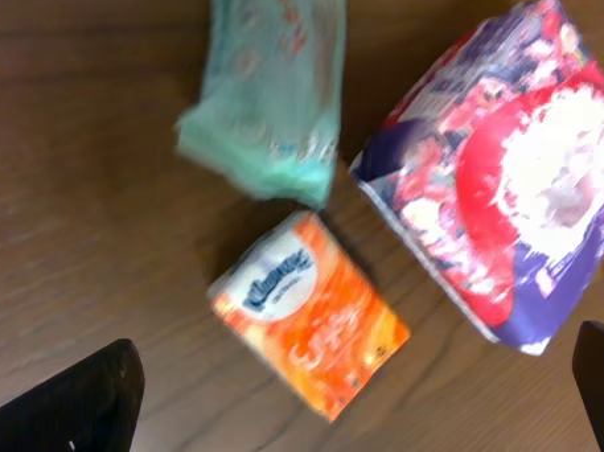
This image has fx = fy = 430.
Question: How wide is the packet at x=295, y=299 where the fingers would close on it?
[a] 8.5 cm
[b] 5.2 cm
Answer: [b] 5.2 cm

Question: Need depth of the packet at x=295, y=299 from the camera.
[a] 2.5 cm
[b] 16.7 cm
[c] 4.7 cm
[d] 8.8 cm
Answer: [b] 16.7 cm

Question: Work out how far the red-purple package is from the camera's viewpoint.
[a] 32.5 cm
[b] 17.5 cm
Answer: [b] 17.5 cm

